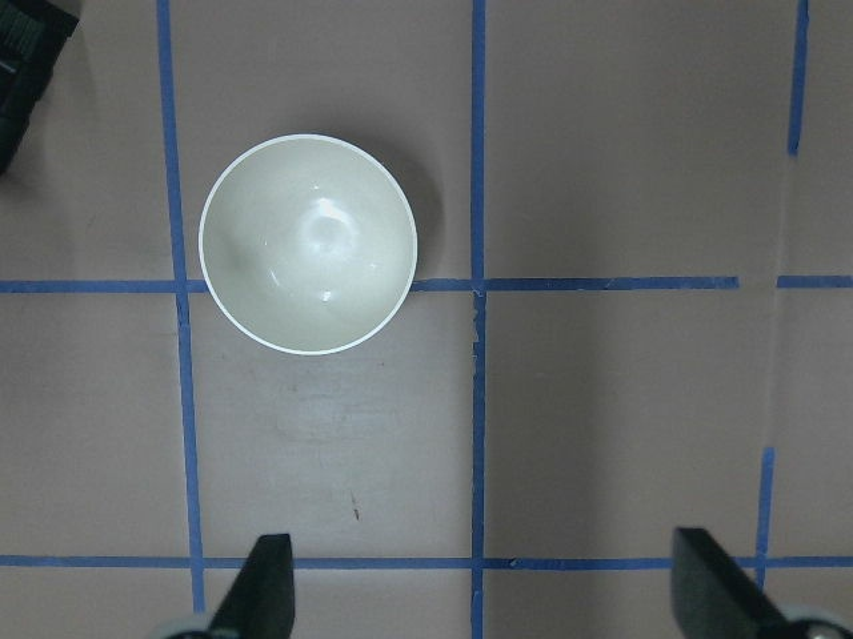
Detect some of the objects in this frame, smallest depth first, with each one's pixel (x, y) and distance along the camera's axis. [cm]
- black plastic object: [33, 33], 45.4 cm
- white bowl: [308, 245], 49.1 cm

